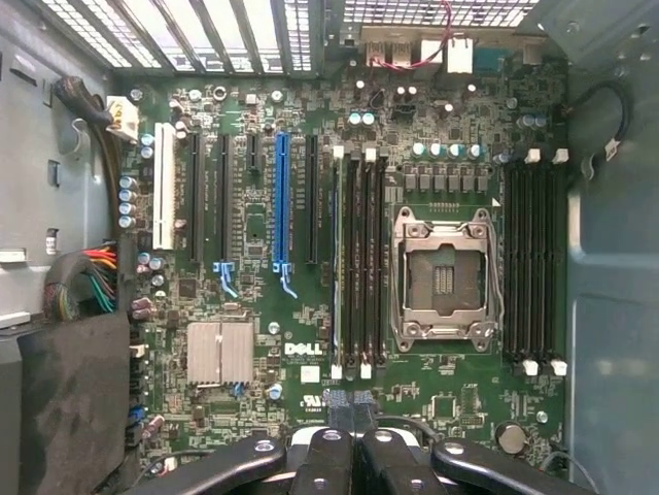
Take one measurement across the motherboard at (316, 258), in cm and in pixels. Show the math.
Actual size ≈ 27.3 cm
Edges: (138, 258), (518, 260)
Size in the image = √((518 − 138)² + (260 − 258)²) = 380 px
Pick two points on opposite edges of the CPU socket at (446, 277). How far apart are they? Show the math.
Actual size ≈ 8.5 cm
Edges: (446, 222), (446, 339)
Size in the image = 339 − 222 = 117 px
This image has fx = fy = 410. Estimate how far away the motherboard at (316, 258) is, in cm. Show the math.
Distance from the camera = focal length × actual size ÷ size in the image = 410 × 27.3 ÷ 380 = 29.5 cm
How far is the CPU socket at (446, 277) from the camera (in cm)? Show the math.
Distance from the camera = focal length × actual size ÷ size in the image = 410 × 8.5 ÷ 117 = 29.8 cm
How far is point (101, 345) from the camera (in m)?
0.232
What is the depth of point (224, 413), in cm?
29.1
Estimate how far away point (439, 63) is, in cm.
27.1
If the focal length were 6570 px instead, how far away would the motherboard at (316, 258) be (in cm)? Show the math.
Distance from the camera = focal length × actual size ÷ size in the image = 6570 × 27.3 ÷ 380 = 472.0 cm
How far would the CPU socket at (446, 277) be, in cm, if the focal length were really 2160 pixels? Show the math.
Distance from the camera = focal length × actual size ÷ size in the image = 2160 × 8.5 ÷ 117 = 156.9 cm
